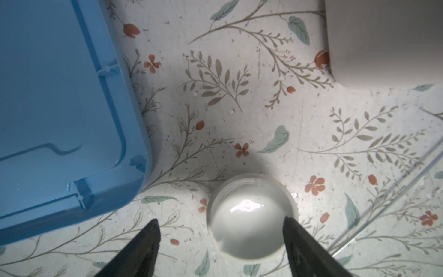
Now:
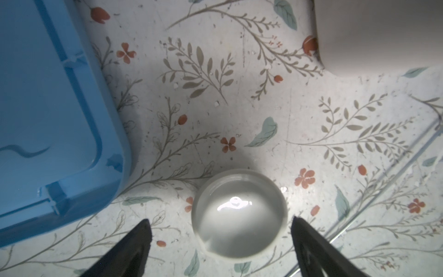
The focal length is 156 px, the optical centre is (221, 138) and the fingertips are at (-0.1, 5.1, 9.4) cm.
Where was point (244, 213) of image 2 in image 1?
[255, 216]
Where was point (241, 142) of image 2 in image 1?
[254, 148]
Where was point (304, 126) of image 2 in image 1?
[315, 135]
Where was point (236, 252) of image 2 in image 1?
[247, 253]
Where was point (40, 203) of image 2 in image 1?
[69, 197]
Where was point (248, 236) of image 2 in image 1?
[259, 239]
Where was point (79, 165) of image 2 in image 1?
[105, 164]
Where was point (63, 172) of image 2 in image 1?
[90, 170]
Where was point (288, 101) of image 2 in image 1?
[300, 110]
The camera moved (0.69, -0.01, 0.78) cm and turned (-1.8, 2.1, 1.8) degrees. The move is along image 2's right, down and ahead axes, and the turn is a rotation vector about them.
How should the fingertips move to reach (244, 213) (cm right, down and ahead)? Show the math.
In image 1: (255, 216)
Lens distortion: small
Corrected for the turn = (255, 216) rotated by (1.8, -2.1, -1.8) degrees = (251, 208)
Parallax in x = 251 - 244 = 7 px, too small to triangulate
Depth by eye ≈ 11.7 cm
Right of the camera ≈ 1.7 cm
Down from the camera ≈ 5.3 cm
From the fingertips = (right, down, depth) - fingertips = (1.7, 5.3, 11.7) - (-0.1, 5.1, 9.4) = (1.8, 0.2, 2.3) cm
Would closing now pinch that exact spot? no
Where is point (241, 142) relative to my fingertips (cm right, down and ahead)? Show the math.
In image 1: (254, 148)
Lens distortion: small
Corrected for the turn = (254, 148) rotated by (1.8, -2.1, -1.8) degrees = (248, 142)
Parallax in x = 248 - 241 = 7 px, too small to triangulate
Depth by eye ≈ 12.0 cm
Right of the camera = (x - centre x) × depth / focal length = (241 - 221) × 12.0 / 156 = 1.5 cm
Down from the camera = (y - centre y) × depth / focal length = (142 - 138) × 12.0 / 156 = 0.3 cm
From the fingertips = (right, down, depth) - fingertips = (1.5, 0.3, 12.0) - (-0.1, 5.1, 9.4) = (1.6, -4.8, 2.6) cm
Would closing now pinch that exact spot? no
